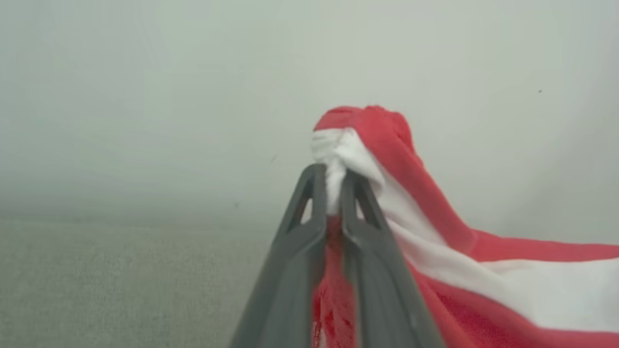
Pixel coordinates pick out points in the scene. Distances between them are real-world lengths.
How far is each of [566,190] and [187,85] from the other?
77.4 centimetres

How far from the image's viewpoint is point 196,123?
45.6cm

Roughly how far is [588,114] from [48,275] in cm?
78.9

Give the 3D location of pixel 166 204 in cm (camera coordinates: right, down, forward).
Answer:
(-19.4, 4.1, 52.4)

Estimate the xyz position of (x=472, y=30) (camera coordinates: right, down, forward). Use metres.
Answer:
(0.215, -0.190, 0.470)

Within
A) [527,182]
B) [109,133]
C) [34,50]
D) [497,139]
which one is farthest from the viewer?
[527,182]

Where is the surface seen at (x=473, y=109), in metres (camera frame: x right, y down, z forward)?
(0.253, -0.100, 0.559)

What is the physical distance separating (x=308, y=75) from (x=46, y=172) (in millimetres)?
334

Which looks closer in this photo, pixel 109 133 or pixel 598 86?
pixel 109 133

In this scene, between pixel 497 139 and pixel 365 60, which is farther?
pixel 497 139

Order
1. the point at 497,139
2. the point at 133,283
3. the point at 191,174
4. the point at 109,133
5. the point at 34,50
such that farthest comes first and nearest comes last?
the point at 497,139, the point at 191,174, the point at 109,133, the point at 34,50, the point at 133,283

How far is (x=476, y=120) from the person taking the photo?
57.4 centimetres

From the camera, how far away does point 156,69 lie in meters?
0.402

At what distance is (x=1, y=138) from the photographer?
0.407 m

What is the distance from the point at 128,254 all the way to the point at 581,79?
0.683 meters

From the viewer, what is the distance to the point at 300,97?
46.9cm

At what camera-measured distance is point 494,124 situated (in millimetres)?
590

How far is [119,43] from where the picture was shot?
1.235ft

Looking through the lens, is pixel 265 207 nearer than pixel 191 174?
No

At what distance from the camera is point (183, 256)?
31.4cm

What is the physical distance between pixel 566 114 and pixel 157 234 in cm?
66.2

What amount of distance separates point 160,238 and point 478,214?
2.038ft

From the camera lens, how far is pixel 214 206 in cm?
54.8
